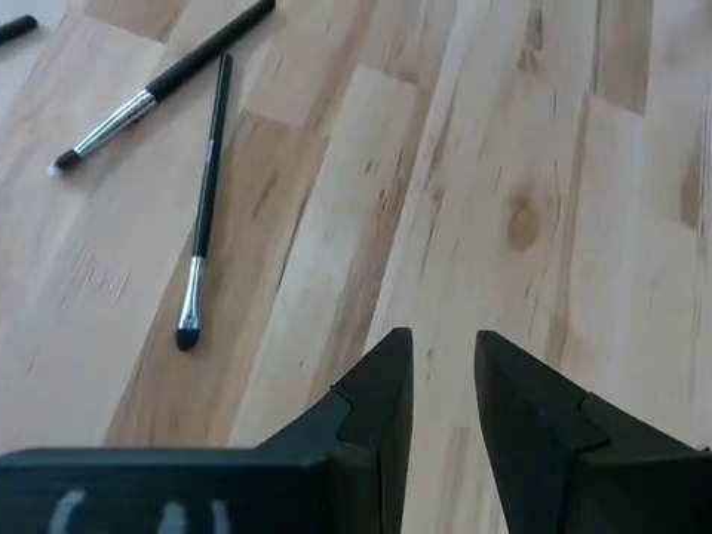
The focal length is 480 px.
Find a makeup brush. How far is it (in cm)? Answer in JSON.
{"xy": [189, 327], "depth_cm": 19.7}
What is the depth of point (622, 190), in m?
0.280
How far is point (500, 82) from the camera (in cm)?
27.7
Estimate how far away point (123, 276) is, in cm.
19.8
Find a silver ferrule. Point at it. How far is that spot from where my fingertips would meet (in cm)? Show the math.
Where the fingertips would meet: at (452, 354), depth ≈ 11.0 cm
Silver ferrule: at (143, 101), depth ≈ 21.6 cm
Ahead = object depth − fingertip depth = 21.6 − 11.0 = 10.6 cm
Right of the fingertips ≈ -13.0 cm
Down from the fingertips ≈ -9.5 cm
Distance = √(ahead² + right² + down²) = √(10.6² + (-13.0)² + (-9.5)²) = 19.3 cm
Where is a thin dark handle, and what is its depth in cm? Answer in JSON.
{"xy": [189, 66], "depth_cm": 22.5}
